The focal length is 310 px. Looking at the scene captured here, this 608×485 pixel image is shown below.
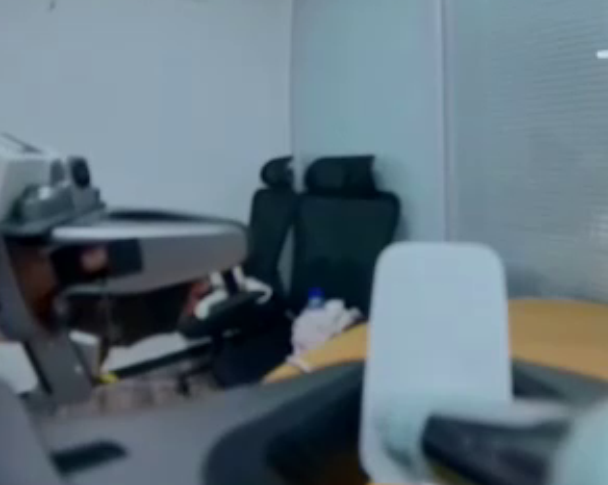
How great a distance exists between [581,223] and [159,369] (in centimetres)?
216.5

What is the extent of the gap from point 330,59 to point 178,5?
97.7 centimetres

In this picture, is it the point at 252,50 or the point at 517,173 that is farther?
the point at 252,50

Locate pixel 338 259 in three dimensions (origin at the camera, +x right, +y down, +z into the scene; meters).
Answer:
(0.130, 0.066, 1.242)

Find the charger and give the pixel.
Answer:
(436, 338)

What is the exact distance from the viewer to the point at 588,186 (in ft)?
1.772

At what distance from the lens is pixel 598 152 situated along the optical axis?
499mm

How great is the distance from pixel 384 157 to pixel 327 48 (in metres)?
0.675

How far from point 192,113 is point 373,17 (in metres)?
1.101

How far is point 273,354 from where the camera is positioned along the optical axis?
1.394 m

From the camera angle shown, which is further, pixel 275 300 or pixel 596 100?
pixel 275 300

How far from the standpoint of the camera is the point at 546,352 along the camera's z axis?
1.468ft

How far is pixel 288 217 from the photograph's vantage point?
61.51 inches

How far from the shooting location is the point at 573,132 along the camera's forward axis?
0.543 metres

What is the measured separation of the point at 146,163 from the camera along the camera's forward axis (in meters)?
1.696

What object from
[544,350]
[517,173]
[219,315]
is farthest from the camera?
[219,315]

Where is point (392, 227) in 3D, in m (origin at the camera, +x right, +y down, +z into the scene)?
(0.315, -0.051, 1.114)

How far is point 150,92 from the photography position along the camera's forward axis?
1.629 metres
